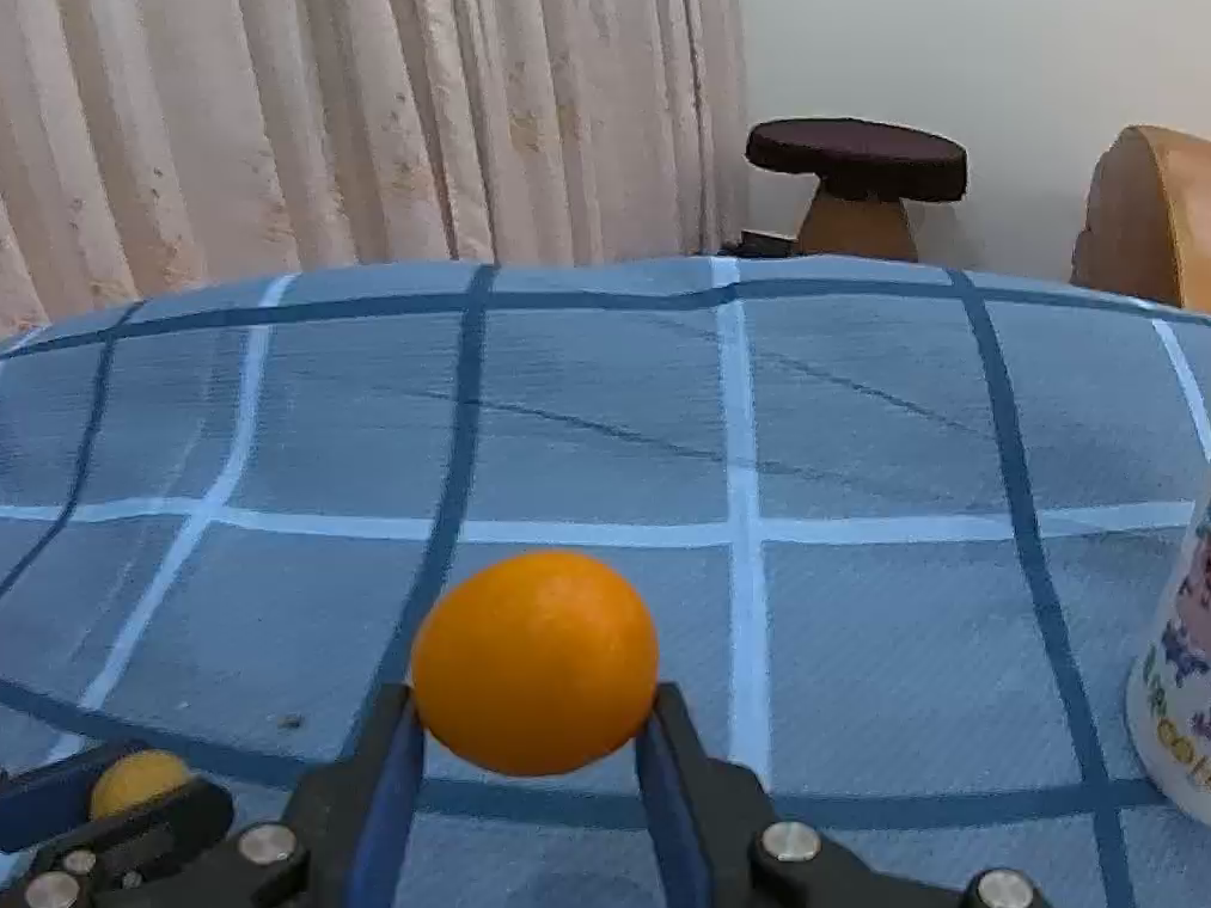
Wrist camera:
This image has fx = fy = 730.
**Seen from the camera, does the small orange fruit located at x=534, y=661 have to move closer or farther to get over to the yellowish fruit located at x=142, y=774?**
farther

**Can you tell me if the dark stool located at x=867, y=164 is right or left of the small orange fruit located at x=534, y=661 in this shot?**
right

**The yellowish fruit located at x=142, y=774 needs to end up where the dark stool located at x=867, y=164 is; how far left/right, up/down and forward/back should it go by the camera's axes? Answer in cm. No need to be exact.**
right: 95 cm; up: 95 cm; forward: 135 cm

